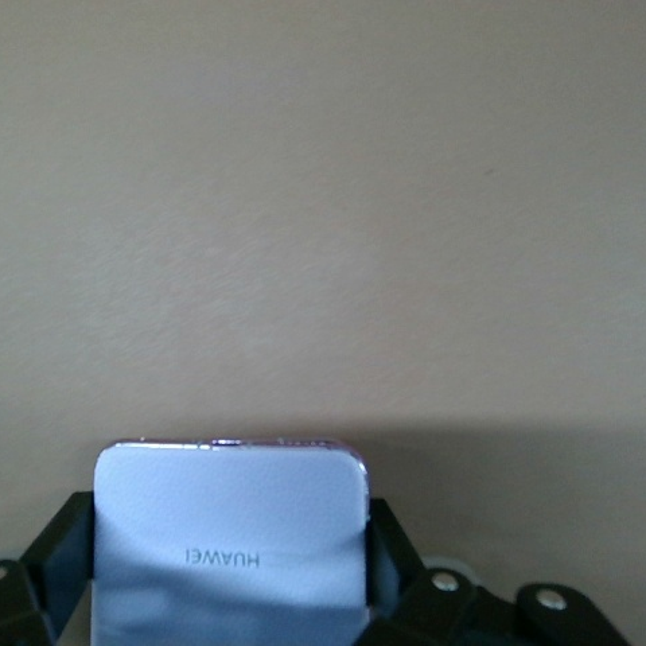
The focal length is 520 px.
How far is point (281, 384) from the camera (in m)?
0.15
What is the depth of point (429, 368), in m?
0.15
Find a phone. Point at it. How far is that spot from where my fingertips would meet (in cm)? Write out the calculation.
Where the fingertips would meet: pixel (235, 514), depth ≈ 16.4 cm
Phone: pixel (232, 539), depth ≈ 13.4 cm
Ahead = object depth - fingertip depth = 13.4 - 16.4 = -3.0 cm
Right of the fingertips ≈ 0.1 cm
Down from the fingertips ≈ -0.5 cm
Straight-line distance = √(ahead² + right² + down²) = √((-3.0)² + 0.1² + (-0.5)²) = 3.0 cm
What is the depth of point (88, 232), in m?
0.17
